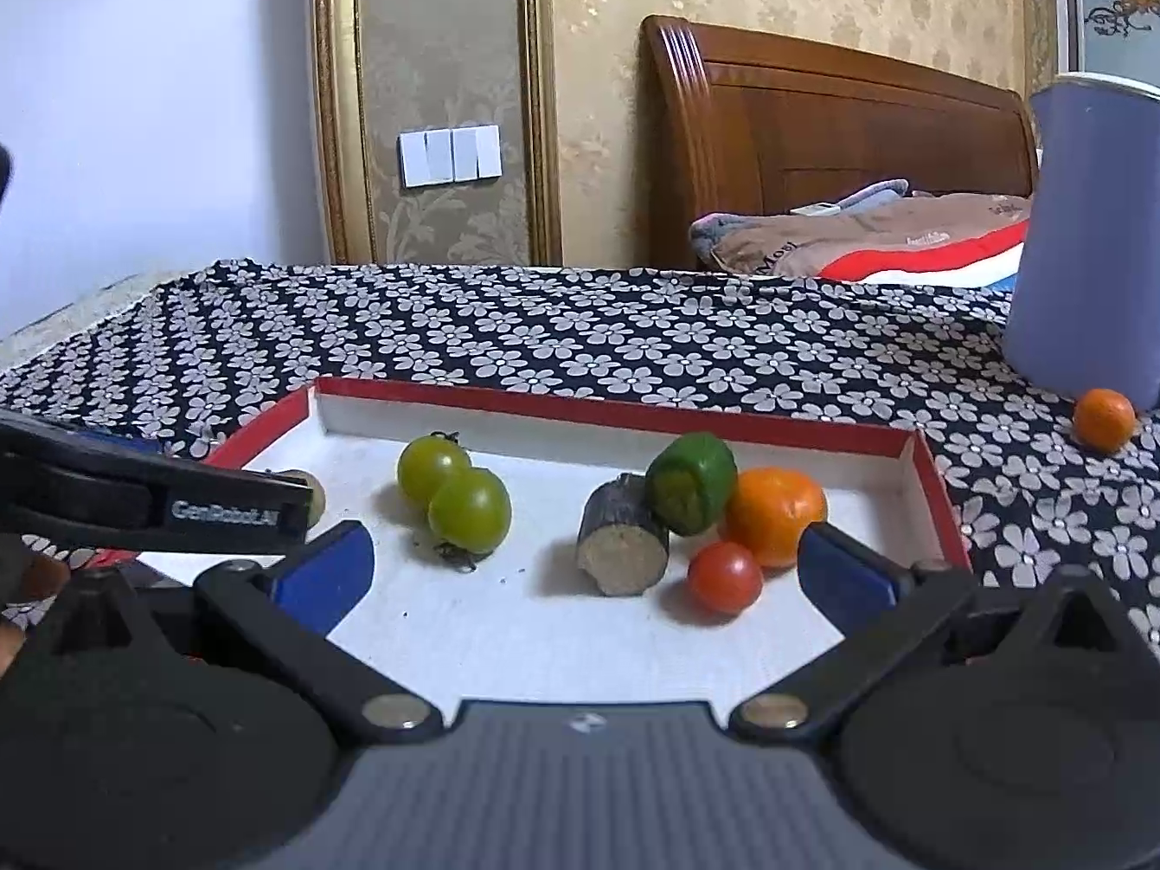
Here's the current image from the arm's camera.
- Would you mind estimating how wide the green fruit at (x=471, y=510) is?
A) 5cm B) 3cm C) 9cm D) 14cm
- B) 3cm
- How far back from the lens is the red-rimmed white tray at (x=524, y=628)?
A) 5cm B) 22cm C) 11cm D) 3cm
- B) 22cm
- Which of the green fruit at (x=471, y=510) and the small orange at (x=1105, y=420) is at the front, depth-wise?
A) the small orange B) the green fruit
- B) the green fruit
